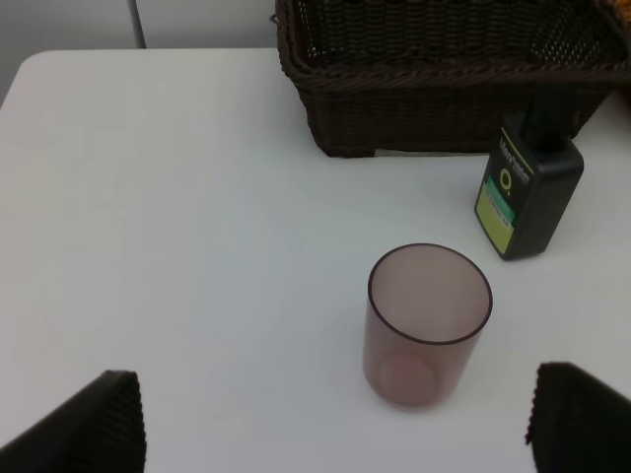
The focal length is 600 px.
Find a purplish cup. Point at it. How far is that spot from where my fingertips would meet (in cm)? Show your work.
Where the fingertips would meet: pixel (337, 386), depth ≈ 12.4 cm
Purplish cup: pixel (429, 323), depth ≈ 39.5 cm
Ahead = object depth − fingertip depth = 39.5 − 12.4 = 27.1 cm
Right of the fingertips ≈ 6.8 cm
Down from the fingertips ≈ 2.5 cm
Total distance = √(ahead² + right² + down²) = √(27.1² + 6.8² + 2.5²) = 28.1 cm
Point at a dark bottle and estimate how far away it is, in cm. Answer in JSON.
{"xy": [526, 192], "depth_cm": 40.7}
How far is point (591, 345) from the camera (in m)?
0.417
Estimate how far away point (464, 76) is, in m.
0.456
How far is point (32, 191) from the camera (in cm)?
49.7
